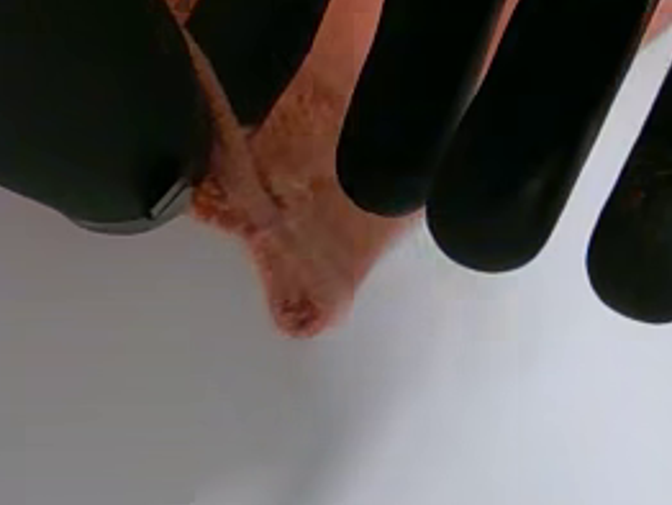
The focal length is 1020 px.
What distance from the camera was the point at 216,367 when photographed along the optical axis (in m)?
0.209

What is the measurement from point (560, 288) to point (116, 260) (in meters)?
0.150

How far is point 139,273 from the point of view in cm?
20.6

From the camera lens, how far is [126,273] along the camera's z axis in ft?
0.671

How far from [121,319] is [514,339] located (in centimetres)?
12.2

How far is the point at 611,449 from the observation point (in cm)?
28.8

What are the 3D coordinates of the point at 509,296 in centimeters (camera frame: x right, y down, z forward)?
(4.9, 1.2, 28.5)

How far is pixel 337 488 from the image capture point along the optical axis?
0.713 feet

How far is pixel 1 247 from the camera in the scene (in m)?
0.188

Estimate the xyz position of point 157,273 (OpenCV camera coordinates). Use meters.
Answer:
(-0.037, 0.004, 0.209)

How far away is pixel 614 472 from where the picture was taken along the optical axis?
285mm

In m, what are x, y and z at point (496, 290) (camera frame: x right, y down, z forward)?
(0.045, 0.011, 0.283)

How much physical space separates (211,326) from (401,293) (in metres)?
0.061

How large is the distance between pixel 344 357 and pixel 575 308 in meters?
0.100

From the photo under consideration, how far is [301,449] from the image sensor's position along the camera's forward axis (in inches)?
8.47

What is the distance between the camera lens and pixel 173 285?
210mm
